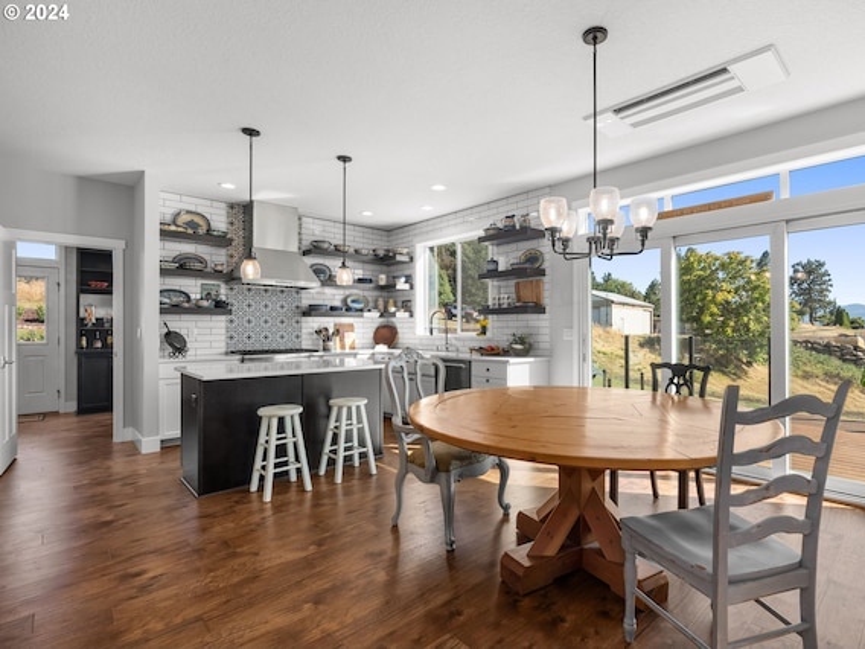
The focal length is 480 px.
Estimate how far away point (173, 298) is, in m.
5.14
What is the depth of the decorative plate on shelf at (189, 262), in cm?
523.4
